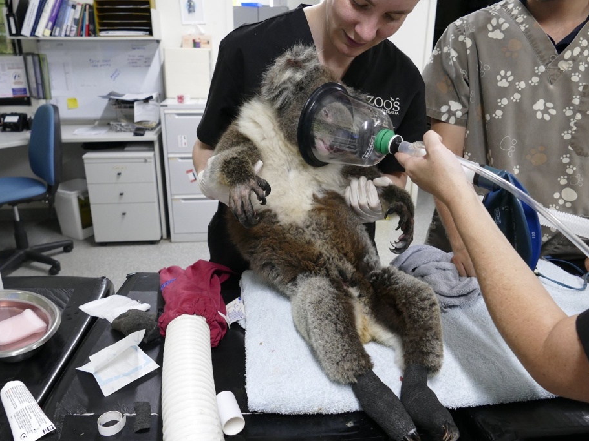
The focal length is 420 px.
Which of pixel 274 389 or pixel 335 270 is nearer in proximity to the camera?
pixel 274 389

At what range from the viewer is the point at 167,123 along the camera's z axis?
12.9 feet

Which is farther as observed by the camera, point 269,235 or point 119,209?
point 119,209

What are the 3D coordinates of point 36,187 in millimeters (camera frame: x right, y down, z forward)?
(-2213, -283, 3619)

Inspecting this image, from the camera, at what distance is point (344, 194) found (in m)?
1.49

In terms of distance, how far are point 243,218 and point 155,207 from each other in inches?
127

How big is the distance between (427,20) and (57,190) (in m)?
4.10

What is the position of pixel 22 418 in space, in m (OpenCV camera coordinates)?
(-0.60, 0.44, 0.94)

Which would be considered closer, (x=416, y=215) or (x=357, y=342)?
(x=357, y=342)

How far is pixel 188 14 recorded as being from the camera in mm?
4409

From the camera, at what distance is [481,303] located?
137 cm

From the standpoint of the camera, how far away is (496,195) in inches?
45.3

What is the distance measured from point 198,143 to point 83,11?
10.9 feet

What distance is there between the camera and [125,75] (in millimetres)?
4538

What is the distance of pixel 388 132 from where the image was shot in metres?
1.17

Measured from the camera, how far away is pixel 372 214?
1469 mm

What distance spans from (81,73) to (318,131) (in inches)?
166

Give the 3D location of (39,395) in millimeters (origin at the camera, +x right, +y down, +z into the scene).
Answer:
(-616, 423, 1017)

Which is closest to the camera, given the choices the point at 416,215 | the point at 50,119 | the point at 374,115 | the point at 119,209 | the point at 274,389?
the point at 274,389

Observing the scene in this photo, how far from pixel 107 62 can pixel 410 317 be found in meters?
4.48

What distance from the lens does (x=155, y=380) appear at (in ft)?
3.55

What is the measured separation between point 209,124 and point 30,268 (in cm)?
320

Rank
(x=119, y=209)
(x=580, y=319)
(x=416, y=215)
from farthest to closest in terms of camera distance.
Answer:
(x=416, y=215) → (x=119, y=209) → (x=580, y=319)
